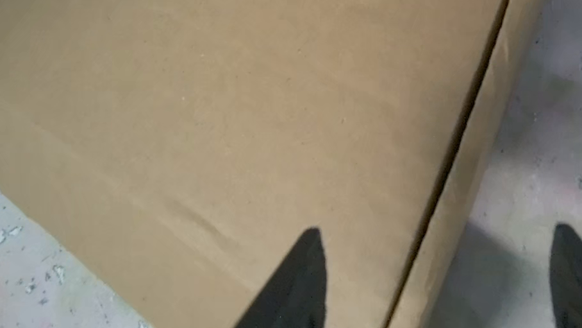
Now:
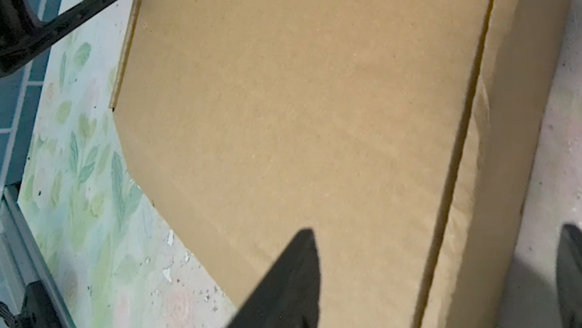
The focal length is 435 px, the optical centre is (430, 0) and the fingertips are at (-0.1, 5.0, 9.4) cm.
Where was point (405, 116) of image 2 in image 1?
[410, 62]
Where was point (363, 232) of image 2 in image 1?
[342, 184]
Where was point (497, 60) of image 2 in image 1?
[520, 16]
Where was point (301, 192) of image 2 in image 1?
[257, 141]
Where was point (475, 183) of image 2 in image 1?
[484, 136]
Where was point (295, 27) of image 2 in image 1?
out of view
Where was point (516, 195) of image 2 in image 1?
[486, 159]
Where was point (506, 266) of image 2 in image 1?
[462, 230]
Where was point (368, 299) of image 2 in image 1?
[347, 255]
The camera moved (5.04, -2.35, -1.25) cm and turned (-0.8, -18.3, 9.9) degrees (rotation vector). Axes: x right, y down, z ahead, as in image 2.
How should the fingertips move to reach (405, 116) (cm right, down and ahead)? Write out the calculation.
Same point in image 1: (410, 62)
Lens distortion: small
Corrected for the turn = (410, 62) rotated by (0.8, 18.3, -9.9) degrees = (562, 48)
Shift in x = 562 − 405 = 157 px
Pixels from centre = 562 − 430 = 132 px
Depth = (focal length × move right − pixels from centre × move ahead) ÷ shift = (435 × 5.04 − 132 × (-1.25)) ÷ 157 = (2192.4 − (-165)) ÷ 157 = 2357.4 ÷ 157 = 15.0 cm
Right of the camera ≈ -0.8 cm
Down from the camera ≈ 3.7 cm
Offset = (right, down, depth) − fingertips = (-0.8, 3.7, 15.0) − (-0.1, 5.0, 9.4) = (-0.7, -1.3, 5.6) cm
Between the fingers? no
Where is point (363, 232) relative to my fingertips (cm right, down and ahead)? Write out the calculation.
Same point in image 1: (342, 184)
Lens distortion: small
Corrected for the turn = (342, 184) rotated by (0.8, 18.3, -9.9) degrees = (514, 177)
Shift in x = 514 − 363 = 151 px
Pixels from centre = 514 − 430 = 84 px
Depth = (focal length × move right − pixels from centre × move ahead) ÷ shift = (435 × 5.04 − 84 × (-1.25)) ÷ 151 = (2192.4 − (-105)) ÷ 151 = 2297.4 ÷ 151 = 15.2 cm
Right of the camera ≈ -2.4 cm
Down from the camera ≈ 7.6 cm
Offset = (right, down, depth) − fingertips = (-2.4, 7.6, 15.2) − (-0.1, 5.0, 9.4) = (-2.3, 2.6, 5.8) cm
Between the fingers? no
